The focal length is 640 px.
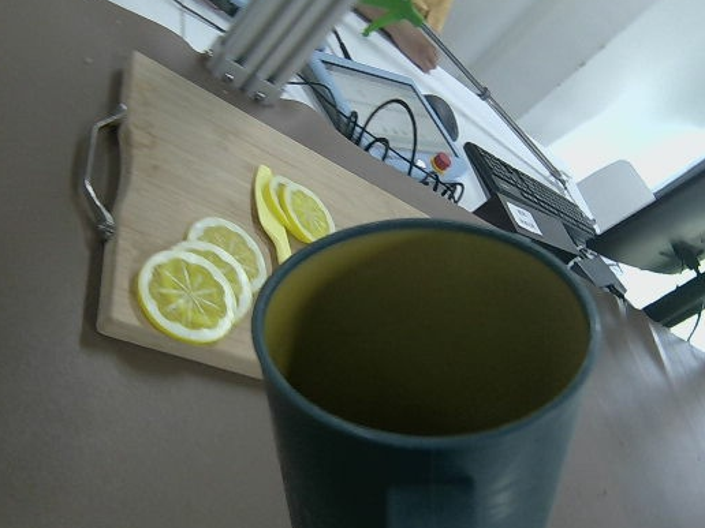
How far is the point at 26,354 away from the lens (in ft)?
1.011

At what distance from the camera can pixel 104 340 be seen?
341 mm

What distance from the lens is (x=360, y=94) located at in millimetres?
971

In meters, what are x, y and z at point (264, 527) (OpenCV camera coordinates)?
(-0.047, 0.142, 0.343)

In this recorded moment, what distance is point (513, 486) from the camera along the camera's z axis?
0.134 meters

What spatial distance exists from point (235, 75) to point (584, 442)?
50.0 centimetres

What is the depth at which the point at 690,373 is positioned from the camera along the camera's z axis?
109.6cm

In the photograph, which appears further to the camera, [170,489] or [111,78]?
[111,78]

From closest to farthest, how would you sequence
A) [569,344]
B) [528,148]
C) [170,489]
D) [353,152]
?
1. [569,344]
2. [170,489]
3. [353,152]
4. [528,148]

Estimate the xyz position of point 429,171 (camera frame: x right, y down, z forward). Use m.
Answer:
(0.118, -0.141, 0.964)

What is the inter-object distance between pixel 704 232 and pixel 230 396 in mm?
934

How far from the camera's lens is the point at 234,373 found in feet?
1.276

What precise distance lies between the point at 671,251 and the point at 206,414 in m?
0.950

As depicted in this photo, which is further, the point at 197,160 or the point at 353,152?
the point at 353,152

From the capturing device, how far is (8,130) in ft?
1.236

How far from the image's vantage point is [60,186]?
0.379 meters

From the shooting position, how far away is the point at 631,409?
2.639 ft

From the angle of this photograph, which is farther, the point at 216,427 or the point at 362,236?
the point at 216,427

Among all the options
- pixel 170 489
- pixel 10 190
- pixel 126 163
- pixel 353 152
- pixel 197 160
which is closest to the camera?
pixel 170 489

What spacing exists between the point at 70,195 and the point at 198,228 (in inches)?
2.95

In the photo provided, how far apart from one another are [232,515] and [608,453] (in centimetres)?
49.4

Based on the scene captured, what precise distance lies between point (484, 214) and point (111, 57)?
66.4 centimetres

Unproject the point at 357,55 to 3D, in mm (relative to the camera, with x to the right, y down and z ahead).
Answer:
(9, -369, 1125)
